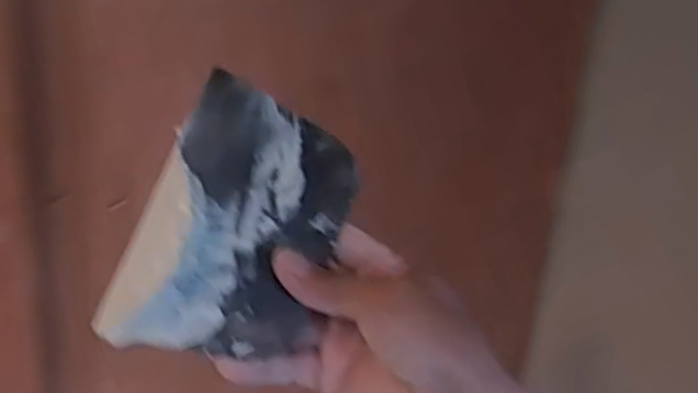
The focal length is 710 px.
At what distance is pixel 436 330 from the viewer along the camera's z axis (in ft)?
1.14

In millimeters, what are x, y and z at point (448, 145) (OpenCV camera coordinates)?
(95, -49, 679)

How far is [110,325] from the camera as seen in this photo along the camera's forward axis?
350 millimetres

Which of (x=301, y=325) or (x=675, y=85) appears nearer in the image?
(x=301, y=325)

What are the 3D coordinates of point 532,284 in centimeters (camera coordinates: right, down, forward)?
(17.0, 8.1, 65.6)

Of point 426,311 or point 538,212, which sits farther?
point 538,212

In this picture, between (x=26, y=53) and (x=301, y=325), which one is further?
(x=26, y=53)

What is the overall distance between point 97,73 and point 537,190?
0.40m

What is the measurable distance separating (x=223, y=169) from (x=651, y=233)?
13.02 inches

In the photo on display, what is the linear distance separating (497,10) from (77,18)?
0.36 meters

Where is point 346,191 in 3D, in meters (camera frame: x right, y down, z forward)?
(-0.002, -0.003, 0.396)

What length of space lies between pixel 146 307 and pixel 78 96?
33.1cm

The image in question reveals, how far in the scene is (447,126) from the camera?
67.7 centimetres

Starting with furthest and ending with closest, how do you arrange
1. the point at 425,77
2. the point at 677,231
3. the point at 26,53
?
the point at 425,77 → the point at 26,53 → the point at 677,231

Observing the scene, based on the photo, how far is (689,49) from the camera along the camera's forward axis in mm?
442

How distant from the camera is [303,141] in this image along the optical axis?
0.39 m

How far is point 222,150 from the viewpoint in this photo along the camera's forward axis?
37.6cm

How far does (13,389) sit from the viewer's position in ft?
2.40

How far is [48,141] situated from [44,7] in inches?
4.64

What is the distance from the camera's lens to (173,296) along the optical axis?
36.2cm

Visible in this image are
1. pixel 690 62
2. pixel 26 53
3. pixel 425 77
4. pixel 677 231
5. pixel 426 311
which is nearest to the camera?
pixel 426 311

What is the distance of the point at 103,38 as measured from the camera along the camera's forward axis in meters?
0.61

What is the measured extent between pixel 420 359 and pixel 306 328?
0.230ft
